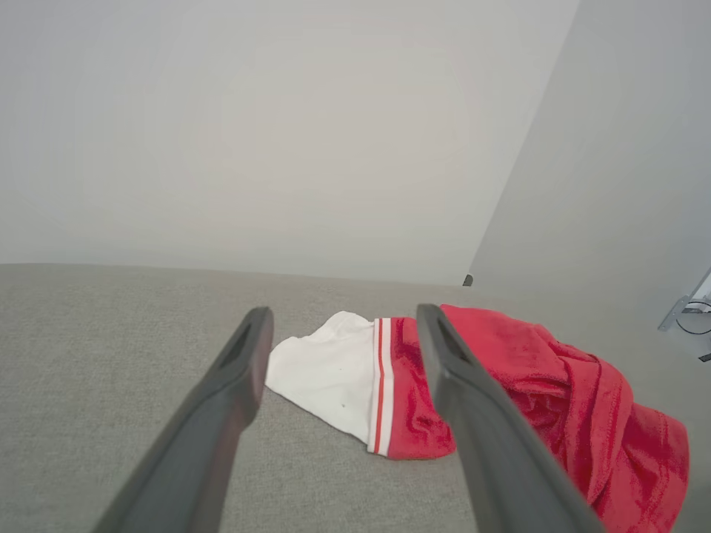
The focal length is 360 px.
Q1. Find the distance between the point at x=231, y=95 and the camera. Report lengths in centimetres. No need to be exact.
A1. The point at x=231, y=95 sits about 53 centimetres away.

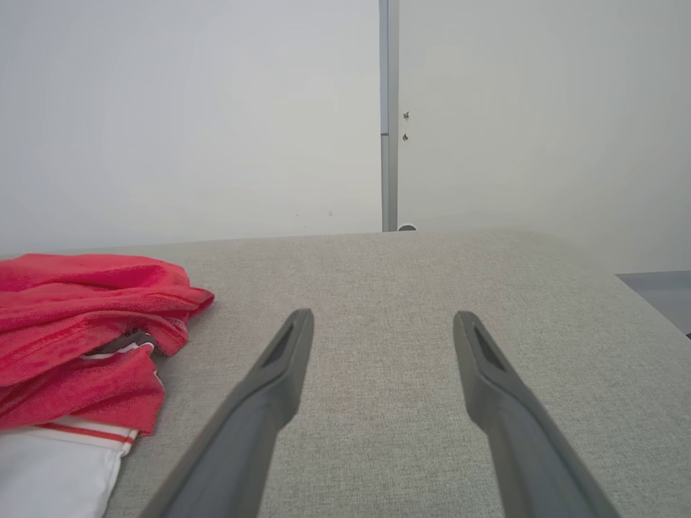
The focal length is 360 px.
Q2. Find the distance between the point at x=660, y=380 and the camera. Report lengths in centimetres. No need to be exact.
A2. The point at x=660, y=380 sits about 24 centimetres away.

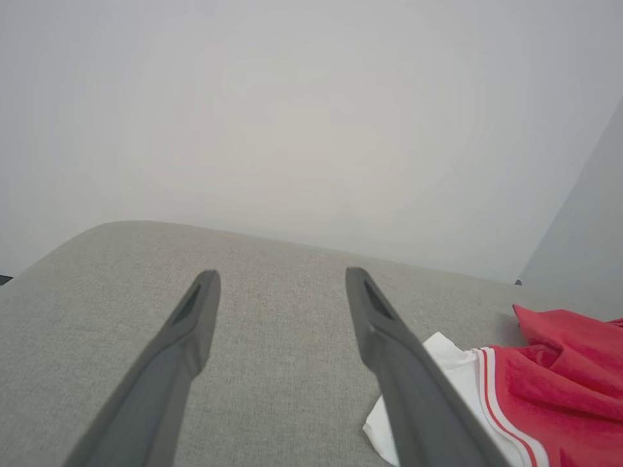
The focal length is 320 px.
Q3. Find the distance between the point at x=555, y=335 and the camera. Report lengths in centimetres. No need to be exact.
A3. The point at x=555, y=335 sits about 32 centimetres away.

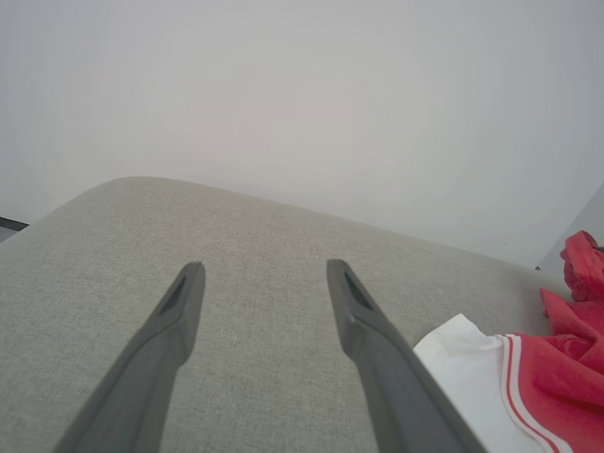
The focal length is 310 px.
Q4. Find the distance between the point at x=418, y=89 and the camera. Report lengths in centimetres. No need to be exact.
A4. The point at x=418, y=89 sits about 56 centimetres away.

